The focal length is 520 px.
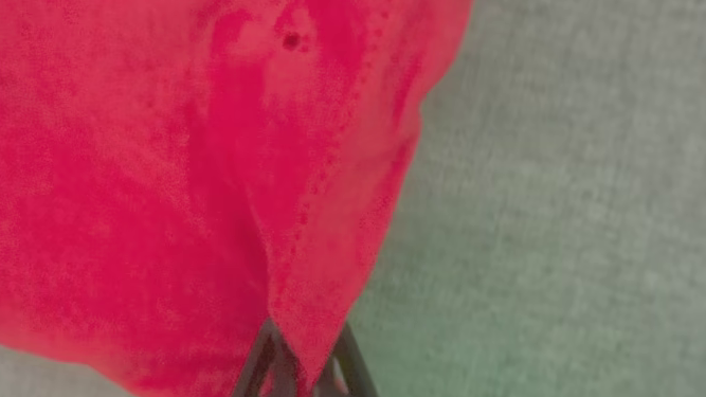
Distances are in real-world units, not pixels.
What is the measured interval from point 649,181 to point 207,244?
0.300ft

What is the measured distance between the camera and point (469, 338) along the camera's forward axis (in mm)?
109

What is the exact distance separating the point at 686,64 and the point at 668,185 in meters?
0.03

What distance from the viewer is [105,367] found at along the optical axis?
0.314 feet

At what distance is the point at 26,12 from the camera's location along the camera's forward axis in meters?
0.10

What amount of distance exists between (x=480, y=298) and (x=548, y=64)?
2.04 inches

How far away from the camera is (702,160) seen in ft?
0.38

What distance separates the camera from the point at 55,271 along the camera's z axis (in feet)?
0.32

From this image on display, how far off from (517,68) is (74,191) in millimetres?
95

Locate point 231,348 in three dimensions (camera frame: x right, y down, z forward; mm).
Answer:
(-23, 29, 96)

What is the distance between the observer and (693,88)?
0.389ft

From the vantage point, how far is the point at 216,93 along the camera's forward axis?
9.8 centimetres

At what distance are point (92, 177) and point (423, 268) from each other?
7.0 cm

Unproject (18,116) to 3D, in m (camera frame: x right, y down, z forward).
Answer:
(-0.067, -0.017, 0.099)

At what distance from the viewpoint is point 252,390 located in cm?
7.6

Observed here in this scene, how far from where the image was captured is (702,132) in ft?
0.38

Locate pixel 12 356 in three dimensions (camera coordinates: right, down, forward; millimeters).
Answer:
(-71, 33, 98)

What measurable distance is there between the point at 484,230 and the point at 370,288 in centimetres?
2.6
